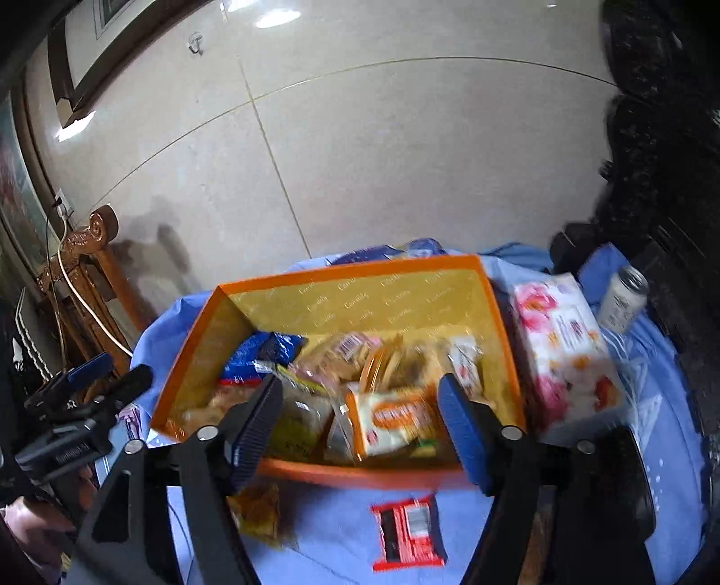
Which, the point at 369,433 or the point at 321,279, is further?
the point at 321,279

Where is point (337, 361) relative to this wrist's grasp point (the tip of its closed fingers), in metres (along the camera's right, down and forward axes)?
(-0.029, 0.027, 0.188)

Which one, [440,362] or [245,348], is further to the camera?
[245,348]

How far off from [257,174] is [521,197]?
15.43 inches

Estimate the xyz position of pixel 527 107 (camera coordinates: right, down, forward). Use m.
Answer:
(0.213, -0.256, 0.240)

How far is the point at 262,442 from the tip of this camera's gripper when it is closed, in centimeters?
5.9

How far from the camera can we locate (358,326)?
38.0 centimetres

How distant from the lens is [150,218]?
0.422 meters

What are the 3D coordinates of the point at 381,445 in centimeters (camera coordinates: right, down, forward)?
(1.7, 11.4, 20.8)

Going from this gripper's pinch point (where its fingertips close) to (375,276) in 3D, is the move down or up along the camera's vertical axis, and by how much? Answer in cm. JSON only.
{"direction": "up", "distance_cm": 7.1}

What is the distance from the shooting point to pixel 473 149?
0.990 ft

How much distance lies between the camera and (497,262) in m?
0.377

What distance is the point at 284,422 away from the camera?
259 millimetres

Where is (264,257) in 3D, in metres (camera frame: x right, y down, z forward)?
(-0.176, -0.089, 0.476)

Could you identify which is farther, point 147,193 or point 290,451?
point 147,193

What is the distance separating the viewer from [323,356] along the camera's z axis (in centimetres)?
32.5

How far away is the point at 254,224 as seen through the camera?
426 millimetres

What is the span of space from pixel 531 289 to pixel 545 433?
16.2cm

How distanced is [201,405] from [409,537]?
0.895 feet

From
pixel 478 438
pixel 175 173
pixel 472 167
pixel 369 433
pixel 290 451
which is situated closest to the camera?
pixel 478 438

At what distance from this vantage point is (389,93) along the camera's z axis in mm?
266

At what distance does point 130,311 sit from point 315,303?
365 mm

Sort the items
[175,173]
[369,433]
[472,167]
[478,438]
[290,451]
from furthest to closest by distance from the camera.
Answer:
[175,173] > [472,167] > [290,451] > [369,433] > [478,438]

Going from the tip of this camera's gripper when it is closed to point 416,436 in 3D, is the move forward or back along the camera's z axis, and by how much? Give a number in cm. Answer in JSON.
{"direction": "forward", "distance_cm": 8.1}

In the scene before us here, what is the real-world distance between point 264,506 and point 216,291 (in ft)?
0.900

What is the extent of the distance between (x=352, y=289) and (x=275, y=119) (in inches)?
10.07

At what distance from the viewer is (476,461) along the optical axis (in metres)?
0.069
